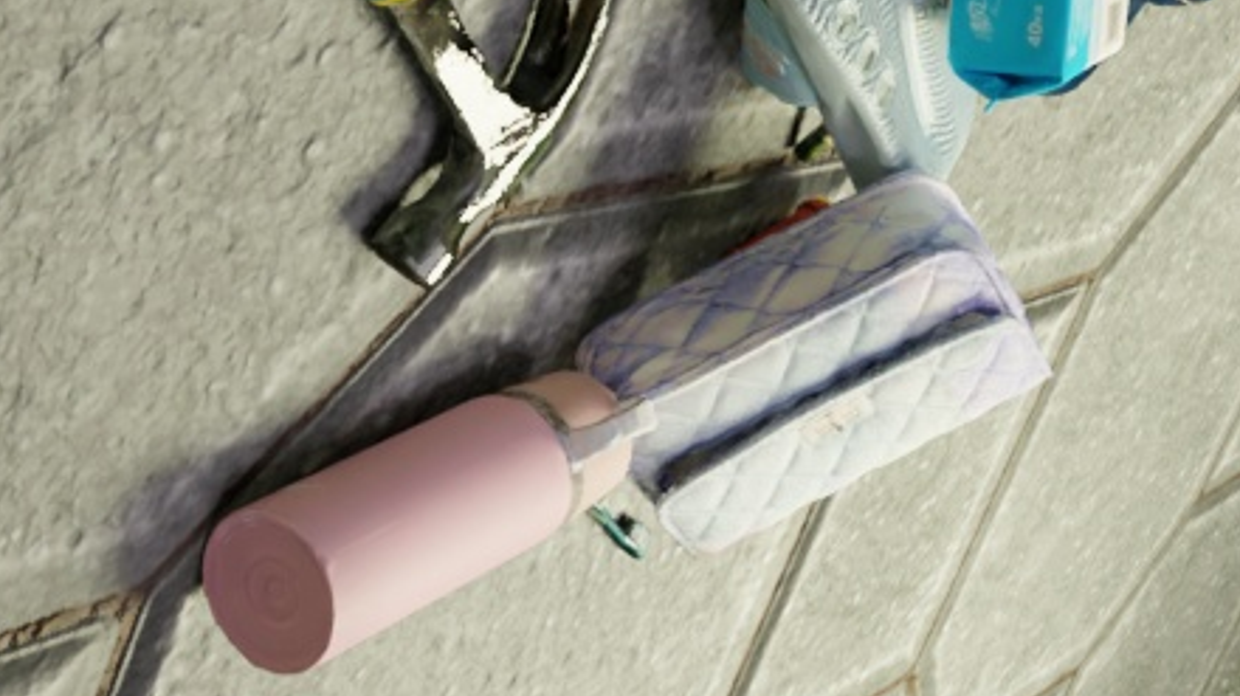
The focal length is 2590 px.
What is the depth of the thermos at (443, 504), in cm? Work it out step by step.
Edges: (213, 618), (630, 412)
Real size parallel to the image plane ≈ 18.4 cm
Apparent size = √((630 - 213)² + (618 - 412)²) = 465 px
Depth = focal length × real size / apparent size = 2590 × 18.4 / 465 = 102.5 cm
